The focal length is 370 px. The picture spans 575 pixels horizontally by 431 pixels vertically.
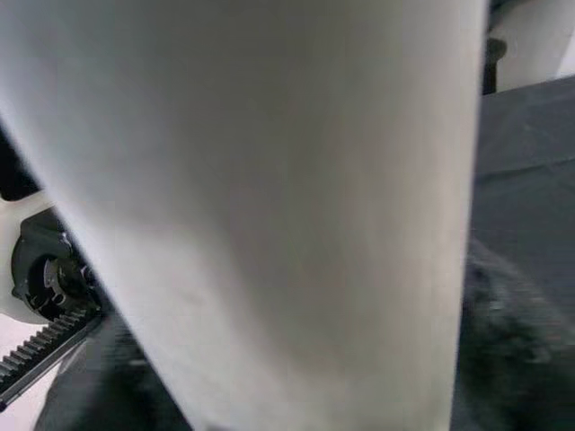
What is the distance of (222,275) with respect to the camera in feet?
0.17

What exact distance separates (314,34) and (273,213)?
0.074ft

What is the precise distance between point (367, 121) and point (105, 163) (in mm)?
37

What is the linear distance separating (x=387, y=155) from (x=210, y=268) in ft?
0.10

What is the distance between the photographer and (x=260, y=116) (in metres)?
0.04

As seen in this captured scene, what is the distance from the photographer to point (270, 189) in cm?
4.8

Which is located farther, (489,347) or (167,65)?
(489,347)

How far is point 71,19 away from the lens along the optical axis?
0.04 metres

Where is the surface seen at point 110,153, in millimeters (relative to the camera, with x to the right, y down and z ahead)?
(-24, -8, 49)

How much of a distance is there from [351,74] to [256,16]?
0.01 metres

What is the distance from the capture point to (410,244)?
0.06m

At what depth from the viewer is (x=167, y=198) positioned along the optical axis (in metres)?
0.05

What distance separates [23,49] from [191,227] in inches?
1.26

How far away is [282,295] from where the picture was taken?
0.05 m

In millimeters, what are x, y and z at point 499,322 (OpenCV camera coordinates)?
(37, 20, 64)

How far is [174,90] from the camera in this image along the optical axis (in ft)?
0.14

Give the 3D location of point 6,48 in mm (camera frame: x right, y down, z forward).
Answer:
(-38, -22, 49)

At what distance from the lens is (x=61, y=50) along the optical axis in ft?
0.15

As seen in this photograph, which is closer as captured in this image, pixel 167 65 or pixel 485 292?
pixel 167 65

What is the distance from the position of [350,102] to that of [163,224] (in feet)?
0.10
